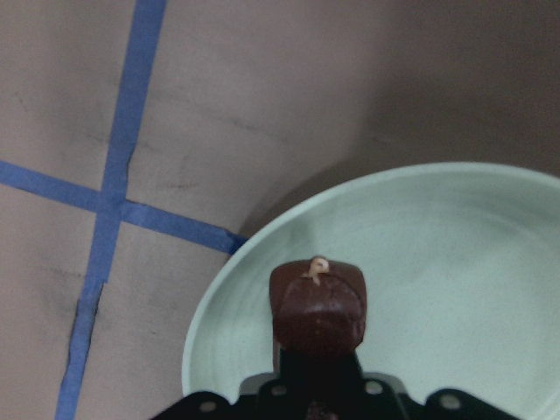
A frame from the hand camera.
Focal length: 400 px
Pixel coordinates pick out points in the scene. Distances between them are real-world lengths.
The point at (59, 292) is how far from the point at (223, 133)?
around 4.3 inches
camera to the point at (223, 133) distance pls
around 6.0 inches
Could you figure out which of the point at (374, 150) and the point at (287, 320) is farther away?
the point at (374, 150)
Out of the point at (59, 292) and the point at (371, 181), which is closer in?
the point at (371, 181)
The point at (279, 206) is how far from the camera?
around 6.4 inches
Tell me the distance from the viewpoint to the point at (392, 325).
around 7.2 inches
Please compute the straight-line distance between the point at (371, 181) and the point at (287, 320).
around 2.1 inches
